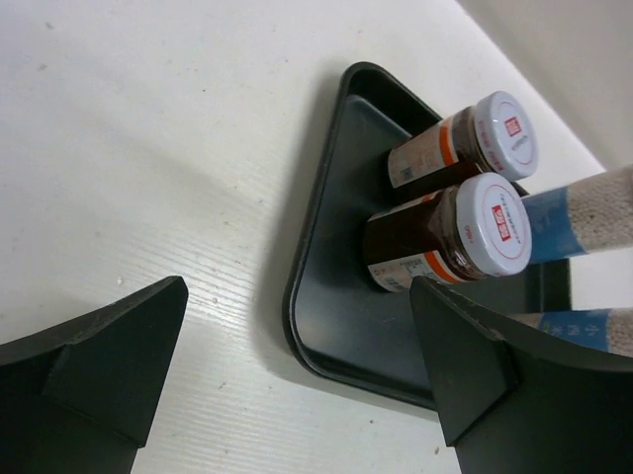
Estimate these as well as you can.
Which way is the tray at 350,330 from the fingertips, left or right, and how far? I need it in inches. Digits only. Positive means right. 1.3
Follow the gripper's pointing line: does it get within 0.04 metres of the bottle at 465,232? No.
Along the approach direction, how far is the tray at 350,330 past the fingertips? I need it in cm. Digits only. 3.9
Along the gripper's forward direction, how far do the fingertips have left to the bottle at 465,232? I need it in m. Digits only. 0.055
